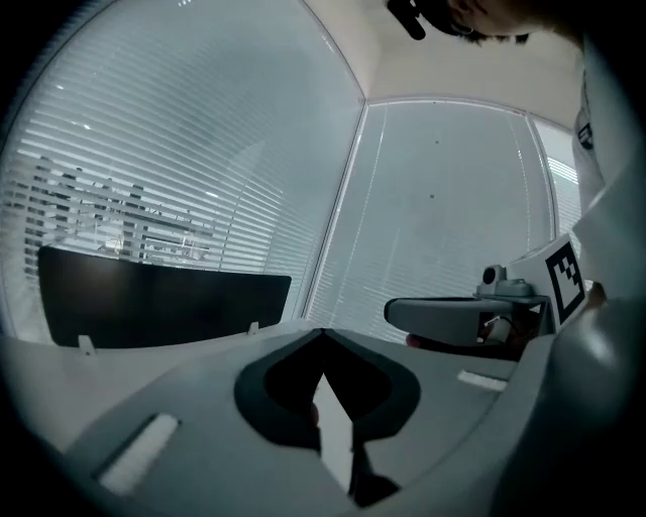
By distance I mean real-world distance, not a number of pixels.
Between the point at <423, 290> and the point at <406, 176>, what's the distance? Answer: 58 centimeters.
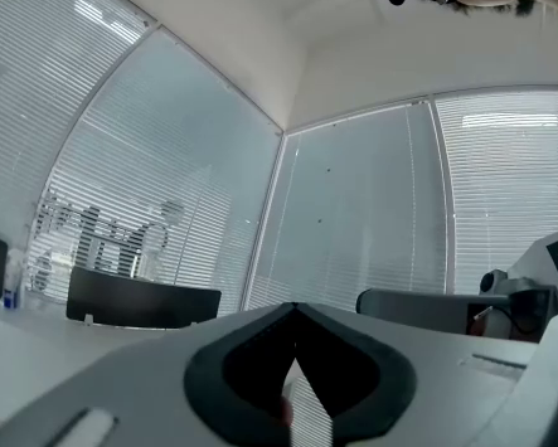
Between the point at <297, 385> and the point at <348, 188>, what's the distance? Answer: 117 centimeters.
